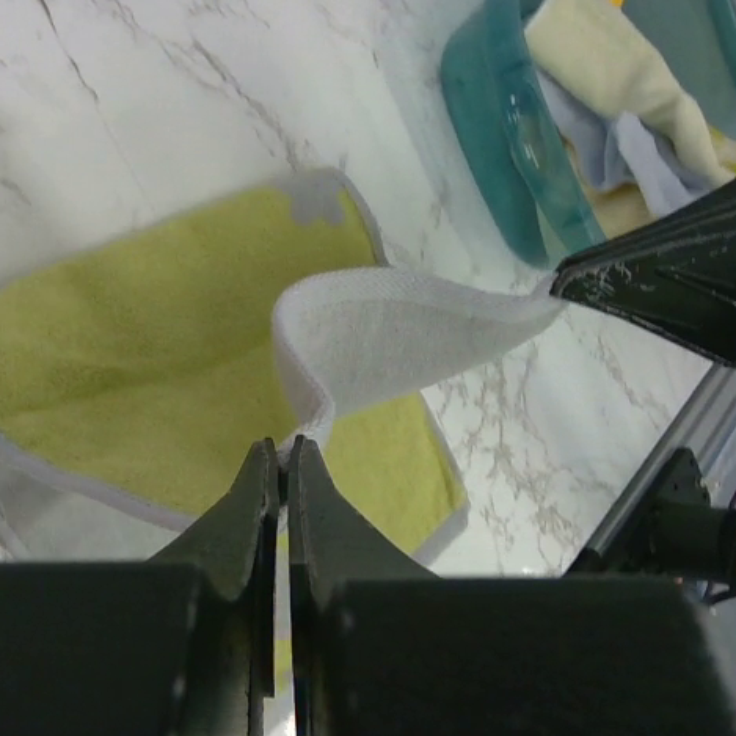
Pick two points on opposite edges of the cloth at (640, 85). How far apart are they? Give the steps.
Actual span ≈ 5.4 cm
Endpoints: (612, 119), (662, 61)
Span in the image = √((662 − 612)² + (119 − 61)²) = 77 px
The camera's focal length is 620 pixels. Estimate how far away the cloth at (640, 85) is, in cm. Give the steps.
Distance from the camera = focal length × actual span / span in the image = 620 × 5.4 / 77 = 43.5 cm
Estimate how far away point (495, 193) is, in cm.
45.2
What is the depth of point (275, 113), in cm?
36.6
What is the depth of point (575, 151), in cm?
46.1
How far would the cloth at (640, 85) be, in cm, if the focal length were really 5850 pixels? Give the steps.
Distance from the camera = focal length × actual span / span in the image = 5850 × 5.4 / 77 = 410.3 cm
